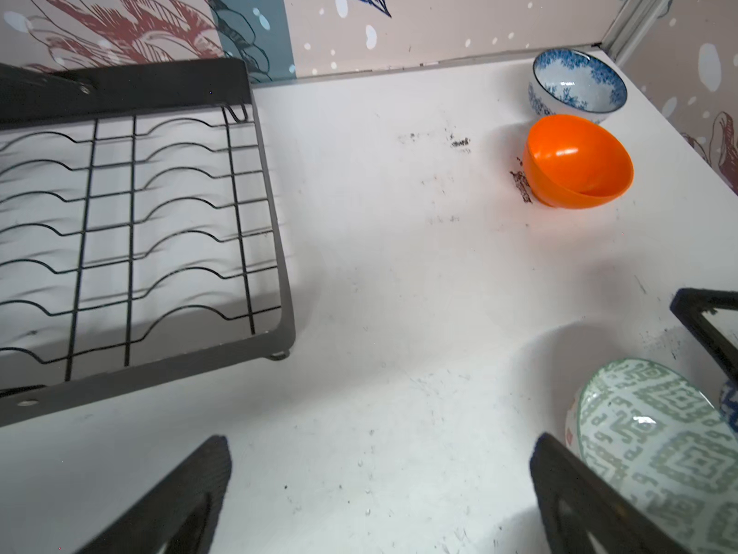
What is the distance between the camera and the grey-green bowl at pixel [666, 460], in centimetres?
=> That's 23.5 cm.
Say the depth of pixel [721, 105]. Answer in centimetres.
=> 43.6 cm.
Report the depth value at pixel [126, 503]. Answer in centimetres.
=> That's 22.2 cm.
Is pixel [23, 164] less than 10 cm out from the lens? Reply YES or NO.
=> NO.
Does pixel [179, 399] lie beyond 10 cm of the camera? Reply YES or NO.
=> YES.
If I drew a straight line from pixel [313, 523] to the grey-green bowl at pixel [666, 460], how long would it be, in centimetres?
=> Best guess: 27.0 cm.
